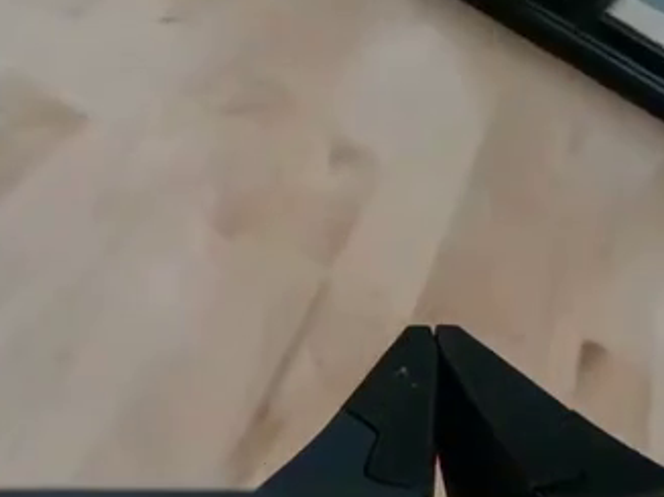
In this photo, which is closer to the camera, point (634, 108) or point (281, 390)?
point (281, 390)

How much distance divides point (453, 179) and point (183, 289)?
0.589ft

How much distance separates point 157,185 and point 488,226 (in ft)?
0.61

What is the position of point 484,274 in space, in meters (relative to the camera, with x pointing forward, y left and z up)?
(0.359, -0.084, -0.015)

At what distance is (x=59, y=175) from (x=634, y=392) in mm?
313

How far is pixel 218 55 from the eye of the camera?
385mm

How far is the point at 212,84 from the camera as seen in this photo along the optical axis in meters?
0.37

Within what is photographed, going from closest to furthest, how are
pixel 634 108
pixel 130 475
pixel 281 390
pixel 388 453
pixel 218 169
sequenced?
pixel 388 453 → pixel 130 475 → pixel 281 390 → pixel 218 169 → pixel 634 108

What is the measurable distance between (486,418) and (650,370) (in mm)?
335

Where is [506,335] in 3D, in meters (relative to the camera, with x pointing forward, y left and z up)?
(0.341, -0.092, -0.046)

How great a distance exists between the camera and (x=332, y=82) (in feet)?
1.32

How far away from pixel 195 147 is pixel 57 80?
2.98 inches

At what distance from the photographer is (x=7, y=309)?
10.47 inches

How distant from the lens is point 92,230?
0.30 m

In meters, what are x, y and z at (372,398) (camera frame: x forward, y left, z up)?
(0.078, -0.005, -0.018)

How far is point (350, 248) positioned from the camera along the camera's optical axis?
1.112ft

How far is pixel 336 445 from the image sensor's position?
2.65 inches

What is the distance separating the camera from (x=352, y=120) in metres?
0.39

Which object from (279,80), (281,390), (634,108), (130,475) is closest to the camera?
(130,475)

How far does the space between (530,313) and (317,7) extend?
0.807 feet

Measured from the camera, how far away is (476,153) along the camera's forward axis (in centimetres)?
41.2

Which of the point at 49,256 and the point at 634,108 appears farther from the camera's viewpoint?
the point at 634,108

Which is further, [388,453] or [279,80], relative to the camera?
[279,80]
